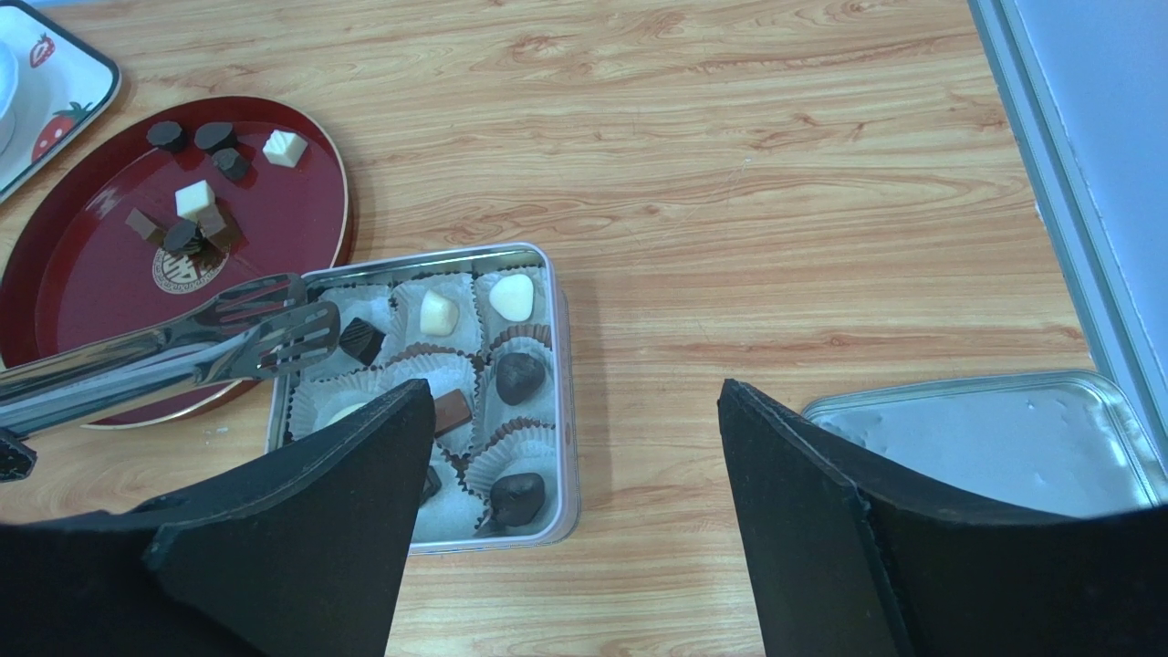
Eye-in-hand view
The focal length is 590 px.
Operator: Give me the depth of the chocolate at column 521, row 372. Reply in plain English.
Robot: 37.8 cm.
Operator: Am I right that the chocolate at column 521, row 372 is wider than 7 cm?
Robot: No.
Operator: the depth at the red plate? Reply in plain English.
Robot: I'd estimate 49.3 cm.
